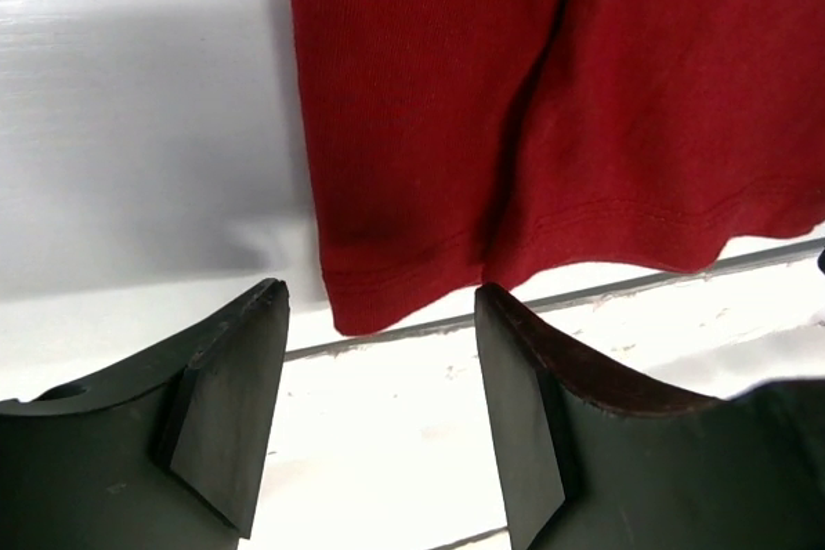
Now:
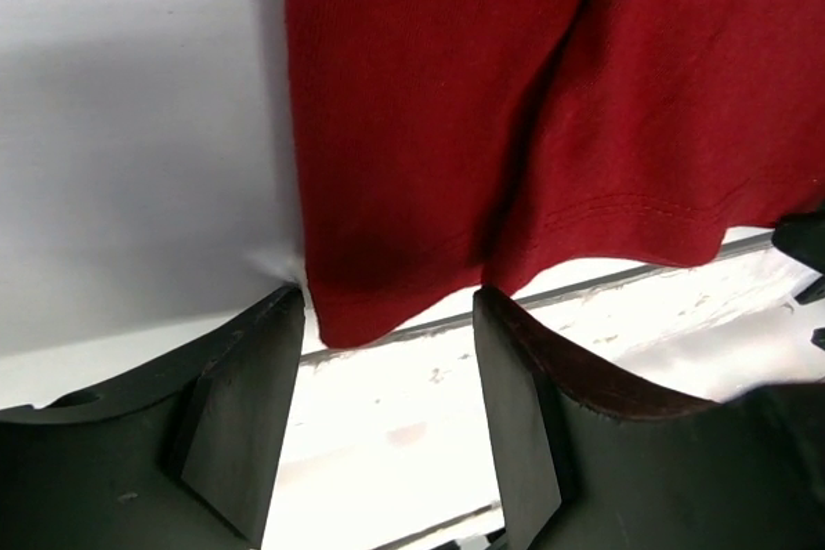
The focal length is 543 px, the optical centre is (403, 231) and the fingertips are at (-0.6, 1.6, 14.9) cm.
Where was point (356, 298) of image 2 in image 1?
[364, 289]
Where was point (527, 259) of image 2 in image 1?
[520, 257]
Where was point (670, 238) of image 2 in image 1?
[665, 242]
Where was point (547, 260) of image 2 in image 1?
[545, 260]
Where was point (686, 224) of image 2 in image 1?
[678, 229]
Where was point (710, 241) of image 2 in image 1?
[706, 246]
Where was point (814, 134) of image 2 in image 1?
[813, 146]
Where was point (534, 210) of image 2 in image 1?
[523, 212]
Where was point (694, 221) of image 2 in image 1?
[686, 226]
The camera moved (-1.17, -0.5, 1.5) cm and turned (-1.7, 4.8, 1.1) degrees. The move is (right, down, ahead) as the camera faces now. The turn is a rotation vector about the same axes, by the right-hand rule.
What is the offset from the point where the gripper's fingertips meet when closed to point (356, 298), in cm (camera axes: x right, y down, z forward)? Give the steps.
In image 1: (364, 289)
Lens distortion: small
Corrected for the turn = (364, 289) rotated by (1.7, -4.8, -1.1) degrees = (319, 274)
Parallax in x = 319 − 356 = -37 px
Pixels from centre = 319 − 403 = -84 px
Depth = (focal length × move right − pixels from centre × move ahead) ÷ parallax = (543 × (-1.17) − (-84) × 1.5) ÷ (-37) = (-635.31 − (-126)) ÷ (-37) = -509.31 ÷ (-37) = 13.8 cm
Right of the camera = (x − centre x) × depth ÷ focal length = (356 − 403) × 13.8 ÷ 543 = -1.2 cm
Down from the camera = (y − centre y) × depth ÷ focal length = (298 − 231) × 13.8 ÷ 543 = 1.7 cm
Offset = (right, down, depth) − fingertips = (-1.2, 1.7, 13.8) − (-0.6, 1.6, 14.9) = (-0.6, 0.1, -1.1) cm
Is that point where the fingertips would close? yes
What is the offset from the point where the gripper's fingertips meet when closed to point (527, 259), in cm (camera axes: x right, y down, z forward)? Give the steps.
In image 1: (520, 257)
Lens distortion: small
Corrected for the turn = (520, 257) rotated by (1.7, -4.8, -1.1) degrees = (473, 239)
Parallax in x = 473 − 527 = -54 px
Pixels from centre = 473 − 403 = 70 px
Depth = (focal length × move right − pixels from centre × move ahead) ÷ parallax = (543 × (-1.17) − 70 × 1.5) ÷ (-54) = (-635.31 − 105) ÷ (-54) = -740.31 ÷ (-54) = 13.7 cm
Right of the camera = (x − centre x) × depth ÷ focal length = (527 − 403) × 13.7 ÷ 543 = 3.1 cm
Down from the camera = (y − centre y) × depth ÷ focal length = (259 − 231) × 13.7 ÷ 543 = 0.7 cm
Offset = (right, down, depth) − fingertips = (3.1, 0.7, 13.7) − (-0.6, 1.6, 14.9) = (3.7, -0.9, -1.2) cm
Is that point where the fingertips would close? maybe
